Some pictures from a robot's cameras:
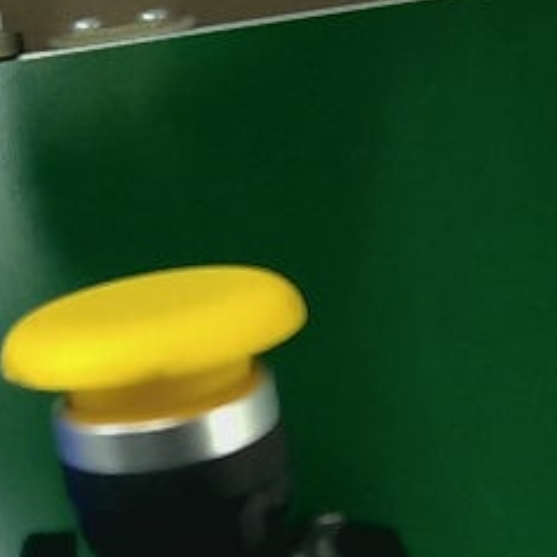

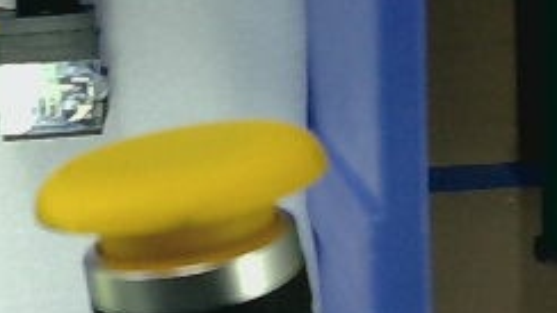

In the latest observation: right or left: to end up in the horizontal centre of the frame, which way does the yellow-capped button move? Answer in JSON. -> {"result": "right"}
